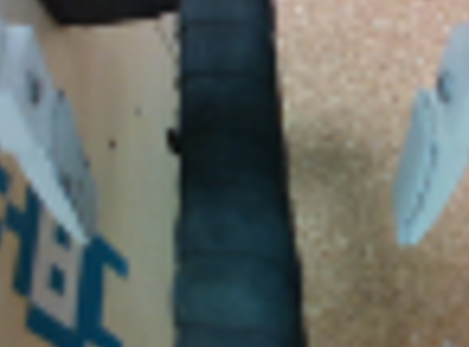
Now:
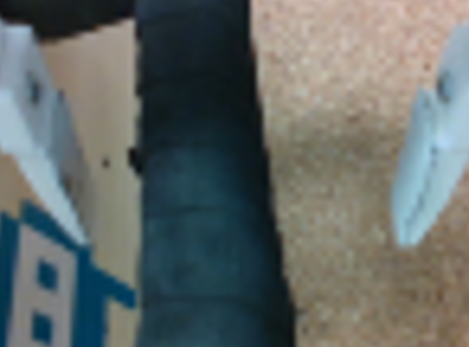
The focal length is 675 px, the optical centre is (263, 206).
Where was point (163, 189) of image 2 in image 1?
[202, 165]
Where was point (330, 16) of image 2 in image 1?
[317, 42]
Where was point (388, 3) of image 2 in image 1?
[370, 38]
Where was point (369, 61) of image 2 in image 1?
[349, 87]
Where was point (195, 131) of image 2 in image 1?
[231, 122]
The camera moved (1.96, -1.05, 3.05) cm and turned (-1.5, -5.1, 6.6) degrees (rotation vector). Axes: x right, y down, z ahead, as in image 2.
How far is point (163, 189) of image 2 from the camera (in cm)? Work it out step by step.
Match in image 1: (202, 165)
Lens distortion: small
Corrected for the turn = (202, 165) rotated by (1.5, 5.1, -6.6) degrees = (257, 151)
Disparity in x = 257 − 163 = 94 px
Pixels from centre = 257 − 263 = -6 px
Depth = (focal length × move right − pixels from centre × move ahead) ÷ disparity = (675 × 1.96 − (-6) × 3.05) ÷ 94 = (1323 − (-18.3)) ÷ 94 = 1341.3 ÷ 94 = 14.3 cm
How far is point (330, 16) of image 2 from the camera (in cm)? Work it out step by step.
Match in image 1: (317, 42)
Lens distortion: small
Corrected for the turn = (317, 42) rotated by (1.5, 5.1, -6.6) degrees = (358, 13)
Disparity in x = 358 − 330 = 28 px
Pixels from centre = 358 − 263 = 95 px
Depth = (focal length × move right − pixels from centre × move ahead) ÷ disparity = (675 × 1.96 − 95 × 3.05) ÷ 28 = (1323 − 289.75) ÷ 28 = 1033.25 ÷ 28 = 36.9 cm
